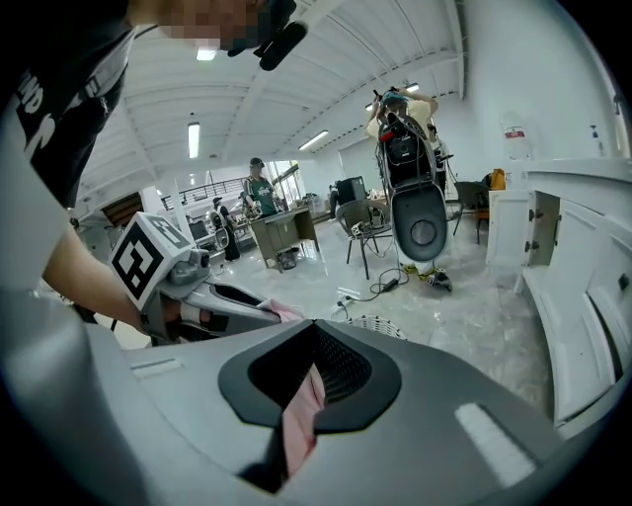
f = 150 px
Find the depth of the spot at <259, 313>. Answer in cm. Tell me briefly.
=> The range from the camera to the spot at <259, 313> is 14.0 cm.
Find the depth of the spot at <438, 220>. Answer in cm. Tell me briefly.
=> The range from the camera to the spot at <438, 220> is 68.3 cm.
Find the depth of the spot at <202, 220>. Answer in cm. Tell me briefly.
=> The range from the camera to the spot at <202, 220> is 360.8 cm.
